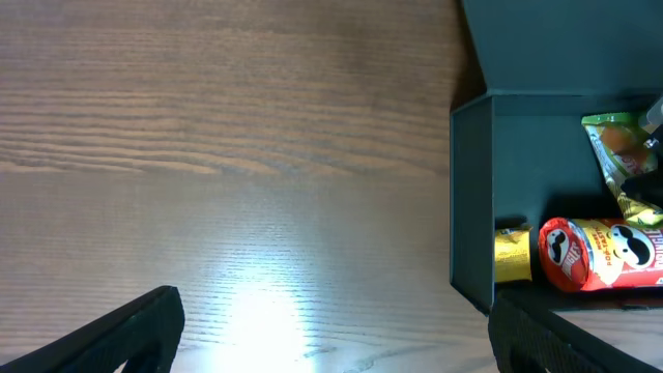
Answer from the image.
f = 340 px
If one person said the yellow packet located at x=512, y=238 is left of the green packet located at x=627, y=160 and another said the green packet located at x=627, y=160 is left of the yellow packet located at x=512, y=238, which claim would be wrong, the second claim or the first claim?
Answer: The second claim.
With y measured upward from the image's bottom edge, is the y of the green packet located at x=627, y=160 less than the y of the yellow packet located at x=512, y=238?
Answer: No.
In a left-right mirrored copy of the photo, which side of the green packet located at x=627, y=160 is the yellow packet located at x=512, y=238 on, left or right?
Answer: Right.
To push the can located at x=599, y=254 off the farther of the photo's left and right edges, which side of it do I poke, right or left?
Answer: Right.
